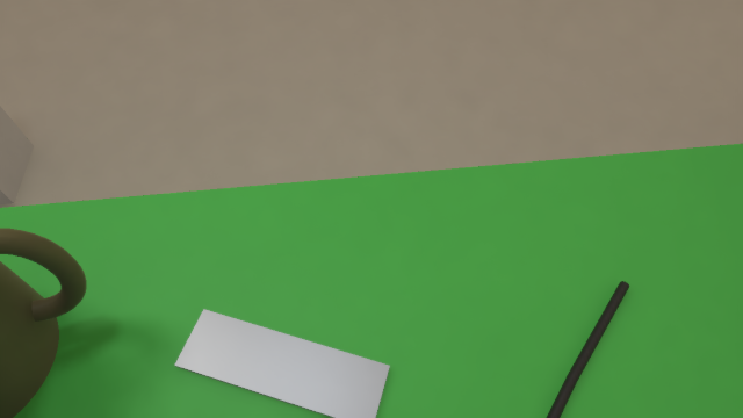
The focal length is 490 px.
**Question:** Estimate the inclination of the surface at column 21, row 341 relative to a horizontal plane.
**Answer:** around 88°

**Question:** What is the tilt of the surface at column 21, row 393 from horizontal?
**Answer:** around 88°

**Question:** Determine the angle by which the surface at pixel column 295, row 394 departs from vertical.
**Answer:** around 90°

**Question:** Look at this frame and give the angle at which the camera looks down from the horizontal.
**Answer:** around 56°

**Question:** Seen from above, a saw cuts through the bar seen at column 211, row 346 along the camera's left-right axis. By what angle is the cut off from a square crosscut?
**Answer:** around 74°

